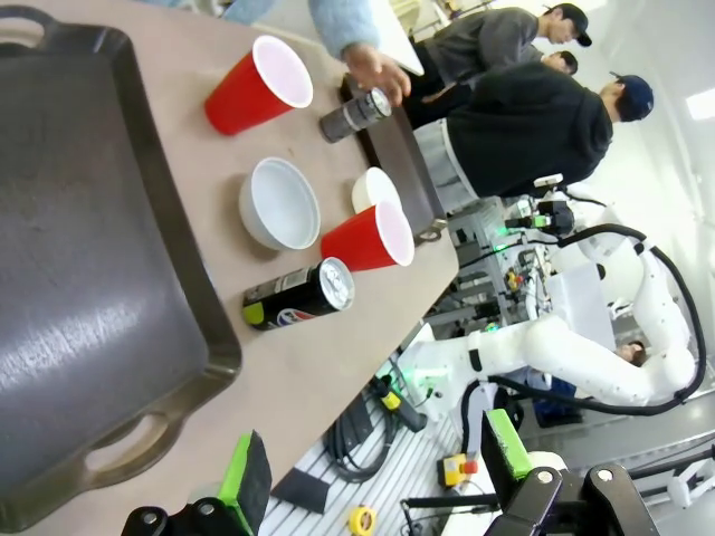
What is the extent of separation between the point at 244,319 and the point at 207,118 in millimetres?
248

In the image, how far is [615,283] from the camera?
3120 millimetres

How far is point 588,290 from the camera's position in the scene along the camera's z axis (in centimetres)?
229.4

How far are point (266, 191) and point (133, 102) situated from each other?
192 mm

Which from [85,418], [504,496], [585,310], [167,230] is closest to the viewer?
[504,496]

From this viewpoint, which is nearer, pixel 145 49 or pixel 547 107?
pixel 145 49

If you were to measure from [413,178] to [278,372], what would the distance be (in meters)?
0.592

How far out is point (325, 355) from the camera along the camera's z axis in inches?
19.84

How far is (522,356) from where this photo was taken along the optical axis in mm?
826

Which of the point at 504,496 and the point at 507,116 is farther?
the point at 507,116

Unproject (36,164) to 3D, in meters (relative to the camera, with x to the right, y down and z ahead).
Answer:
(-0.266, -0.095, 0.263)

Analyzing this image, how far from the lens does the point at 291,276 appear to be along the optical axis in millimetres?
381

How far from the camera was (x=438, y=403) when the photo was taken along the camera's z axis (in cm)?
93.4

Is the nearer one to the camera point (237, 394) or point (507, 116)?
point (237, 394)

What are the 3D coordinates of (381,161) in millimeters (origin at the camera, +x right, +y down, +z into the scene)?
(64, -225, 767)

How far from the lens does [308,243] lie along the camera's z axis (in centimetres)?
48.1

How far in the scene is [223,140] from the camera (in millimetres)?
465

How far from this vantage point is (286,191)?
499mm

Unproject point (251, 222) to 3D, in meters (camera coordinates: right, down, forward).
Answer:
(-0.106, -0.059, 0.434)

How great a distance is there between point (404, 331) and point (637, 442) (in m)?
3.262

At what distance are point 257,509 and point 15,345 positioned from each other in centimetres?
25.1

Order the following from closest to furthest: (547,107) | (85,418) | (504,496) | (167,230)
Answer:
(504,496)
(85,418)
(167,230)
(547,107)

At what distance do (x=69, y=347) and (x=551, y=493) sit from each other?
1.084 feet
